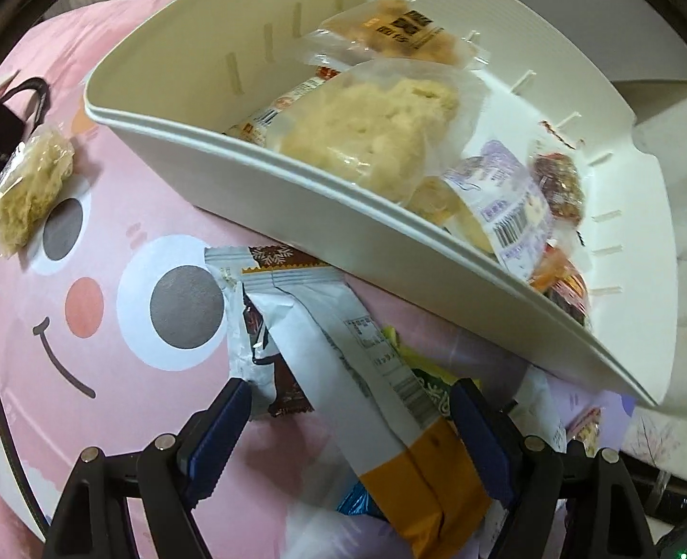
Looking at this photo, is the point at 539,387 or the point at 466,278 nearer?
the point at 466,278

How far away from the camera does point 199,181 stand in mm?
86

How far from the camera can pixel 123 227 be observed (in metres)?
0.127

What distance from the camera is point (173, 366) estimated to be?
4.82 inches

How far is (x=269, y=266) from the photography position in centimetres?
12.7

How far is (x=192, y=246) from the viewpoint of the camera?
5.25 inches

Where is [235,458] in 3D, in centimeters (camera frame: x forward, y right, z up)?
(12.0, -5.5, -8.8)

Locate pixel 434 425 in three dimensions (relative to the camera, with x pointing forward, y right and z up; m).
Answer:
(0.089, 0.031, -0.049)

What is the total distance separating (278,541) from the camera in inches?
4.49

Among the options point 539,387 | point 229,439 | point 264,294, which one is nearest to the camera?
point 229,439

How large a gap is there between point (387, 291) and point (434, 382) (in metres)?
0.050

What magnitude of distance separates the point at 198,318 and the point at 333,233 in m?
0.085

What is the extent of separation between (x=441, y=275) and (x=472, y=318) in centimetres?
4.7

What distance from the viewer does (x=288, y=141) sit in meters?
0.104

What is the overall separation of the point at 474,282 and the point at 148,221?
0.503ft

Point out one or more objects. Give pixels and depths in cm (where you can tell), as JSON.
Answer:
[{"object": "brown-and-white packet", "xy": [249, 325], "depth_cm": 11.2}, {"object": "long white-and-orange packet", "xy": [426, 459], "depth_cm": 7.7}, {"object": "white bin", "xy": [350, 191], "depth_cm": 5.9}, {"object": "pale crumbly snack", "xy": [29, 186]}, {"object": "blue wrapper", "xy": [357, 505], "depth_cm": 11.4}]

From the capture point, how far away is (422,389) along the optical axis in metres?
0.099

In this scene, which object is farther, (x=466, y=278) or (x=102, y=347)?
(x=102, y=347)
